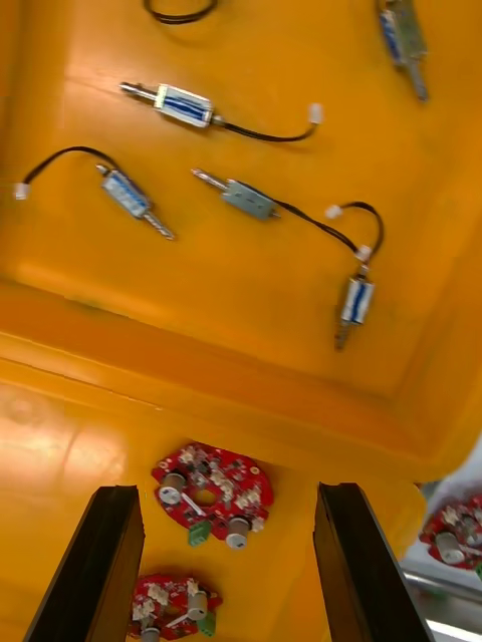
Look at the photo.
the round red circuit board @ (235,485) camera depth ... 0.292 meters.
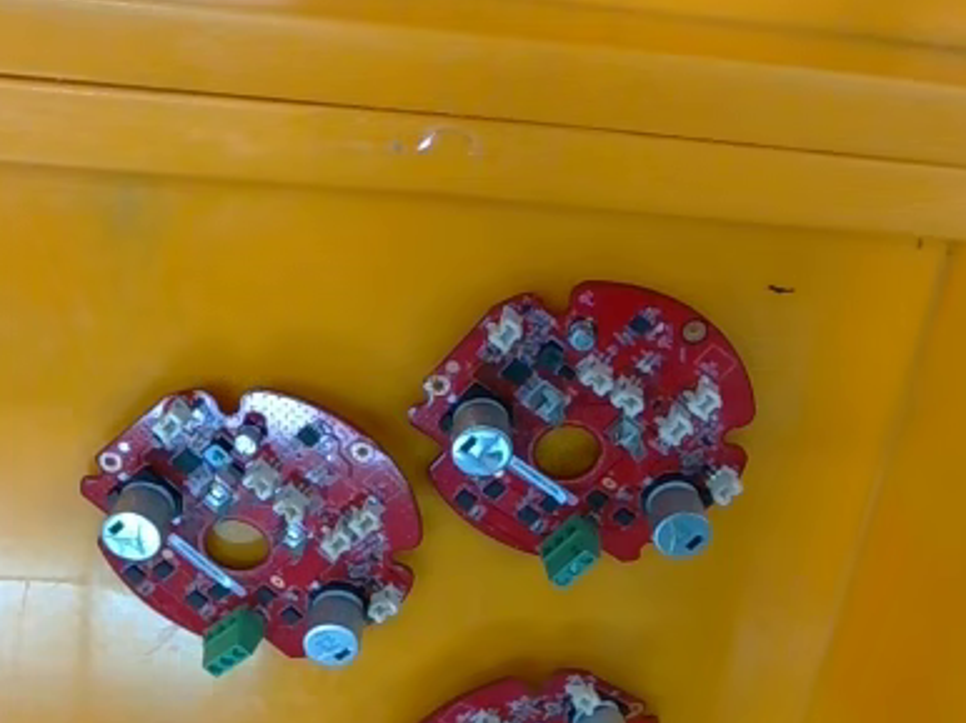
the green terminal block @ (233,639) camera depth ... 0.282 meters.
